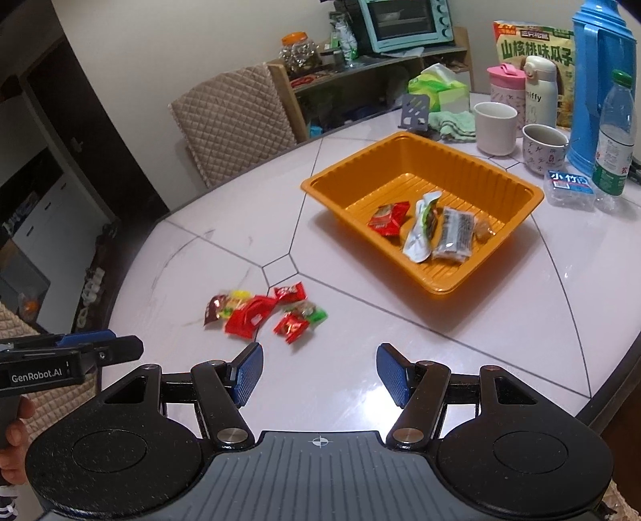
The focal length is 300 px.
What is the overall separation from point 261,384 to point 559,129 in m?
0.78

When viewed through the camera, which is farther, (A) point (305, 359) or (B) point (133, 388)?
(A) point (305, 359)

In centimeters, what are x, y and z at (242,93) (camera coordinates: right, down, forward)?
(-31.3, -73.5, 101.8)

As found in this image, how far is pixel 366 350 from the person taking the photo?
31.1 cm

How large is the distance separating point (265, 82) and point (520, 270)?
1.14 m

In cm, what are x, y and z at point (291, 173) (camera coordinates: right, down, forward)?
(-6.1, -21.6, 60.0)

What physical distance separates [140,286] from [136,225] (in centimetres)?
239.3

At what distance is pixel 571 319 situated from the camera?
24.6 cm

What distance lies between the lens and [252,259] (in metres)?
0.46

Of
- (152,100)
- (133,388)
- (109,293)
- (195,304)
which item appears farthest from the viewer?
(109,293)

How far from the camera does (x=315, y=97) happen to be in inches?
51.30

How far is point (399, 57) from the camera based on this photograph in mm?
952

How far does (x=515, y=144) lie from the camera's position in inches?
18.26

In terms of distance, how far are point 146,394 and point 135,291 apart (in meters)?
0.55

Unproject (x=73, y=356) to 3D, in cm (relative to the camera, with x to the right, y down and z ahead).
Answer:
(-15.2, 4.9, 13.3)

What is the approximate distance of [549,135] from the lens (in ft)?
1.21

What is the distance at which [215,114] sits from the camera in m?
1.03

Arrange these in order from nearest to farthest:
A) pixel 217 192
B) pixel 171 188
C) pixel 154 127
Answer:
1. pixel 217 192
2. pixel 154 127
3. pixel 171 188

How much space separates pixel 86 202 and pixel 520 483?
3440 mm

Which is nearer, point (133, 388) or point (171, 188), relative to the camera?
point (133, 388)

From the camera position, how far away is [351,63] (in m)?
1.01

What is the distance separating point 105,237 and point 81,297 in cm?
81.0

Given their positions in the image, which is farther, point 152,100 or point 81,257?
point 81,257
